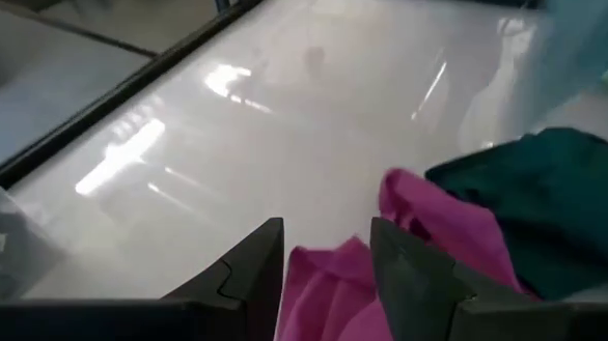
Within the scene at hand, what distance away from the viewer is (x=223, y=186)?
0.349 metres

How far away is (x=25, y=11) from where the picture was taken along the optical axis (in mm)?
3262

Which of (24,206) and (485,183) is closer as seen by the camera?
(485,183)

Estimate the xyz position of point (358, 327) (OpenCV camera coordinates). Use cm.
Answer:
(3.7, 10.5, 22.4)

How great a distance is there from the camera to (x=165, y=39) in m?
2.550

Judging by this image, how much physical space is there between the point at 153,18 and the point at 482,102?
312.5cm

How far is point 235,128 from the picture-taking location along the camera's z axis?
0.408 meters

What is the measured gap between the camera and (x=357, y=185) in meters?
0.332

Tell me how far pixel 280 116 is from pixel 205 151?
0.099 metres

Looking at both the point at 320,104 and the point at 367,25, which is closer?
the point at 320,104

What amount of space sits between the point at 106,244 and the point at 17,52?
131.99 inches

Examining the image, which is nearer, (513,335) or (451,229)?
(513,335)

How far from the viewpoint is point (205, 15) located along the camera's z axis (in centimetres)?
275.8

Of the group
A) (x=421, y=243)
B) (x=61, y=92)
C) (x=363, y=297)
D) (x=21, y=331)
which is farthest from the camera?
(x=61, y=92)

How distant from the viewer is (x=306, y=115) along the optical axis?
0.411 m

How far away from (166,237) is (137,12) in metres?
3.297

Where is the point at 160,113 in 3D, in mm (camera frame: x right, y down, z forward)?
(-191, -76, 445)

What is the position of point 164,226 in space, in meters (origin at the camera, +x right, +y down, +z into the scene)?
(-0.136, 0.054, 0.323)

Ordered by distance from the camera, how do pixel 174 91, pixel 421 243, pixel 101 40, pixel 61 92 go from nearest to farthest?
pixel 421 243 → pixel 174 91 → pixel 61 92 → pixel 101 40

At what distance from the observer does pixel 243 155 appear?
37.5 centimetres

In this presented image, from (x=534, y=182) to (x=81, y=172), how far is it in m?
0.465

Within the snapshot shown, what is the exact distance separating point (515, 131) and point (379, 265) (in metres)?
0.341

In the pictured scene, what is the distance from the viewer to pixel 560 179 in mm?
274
